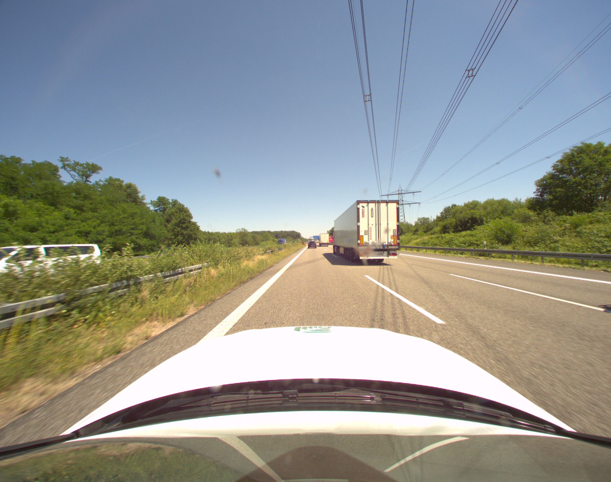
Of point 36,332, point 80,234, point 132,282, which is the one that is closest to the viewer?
point 36,332

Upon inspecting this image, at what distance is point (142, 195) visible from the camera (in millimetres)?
65719

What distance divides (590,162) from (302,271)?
50789 mm

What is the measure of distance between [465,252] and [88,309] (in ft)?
89.3

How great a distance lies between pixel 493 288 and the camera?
7.04 metres

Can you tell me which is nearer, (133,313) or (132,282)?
(133,313)

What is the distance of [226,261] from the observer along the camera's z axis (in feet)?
33.5

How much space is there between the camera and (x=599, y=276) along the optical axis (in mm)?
8888

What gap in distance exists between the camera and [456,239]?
2701 cm

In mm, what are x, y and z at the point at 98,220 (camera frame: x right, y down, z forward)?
(-30795, -2726, 33288)

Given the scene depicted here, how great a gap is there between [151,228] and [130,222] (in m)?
7.09

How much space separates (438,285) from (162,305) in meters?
7.96

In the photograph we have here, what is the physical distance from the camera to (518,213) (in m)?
40.8

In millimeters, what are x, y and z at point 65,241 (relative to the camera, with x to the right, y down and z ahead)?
(-29130, 222, 27314)

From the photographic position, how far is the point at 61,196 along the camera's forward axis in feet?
110

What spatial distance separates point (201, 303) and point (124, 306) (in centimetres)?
159

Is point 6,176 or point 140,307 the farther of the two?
point 6,176

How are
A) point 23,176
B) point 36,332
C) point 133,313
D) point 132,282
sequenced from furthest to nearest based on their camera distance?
1. point 23,176
2. point 132,282
3. point 133,313
4. point 36,332

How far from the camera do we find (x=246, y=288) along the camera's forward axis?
7.67 metres

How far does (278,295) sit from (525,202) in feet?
231

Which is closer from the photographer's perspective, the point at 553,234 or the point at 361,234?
the point at 361,234

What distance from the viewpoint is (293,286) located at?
25.9ft

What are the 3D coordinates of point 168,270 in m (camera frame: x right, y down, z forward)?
(-4.00, 0.86, 6.47)
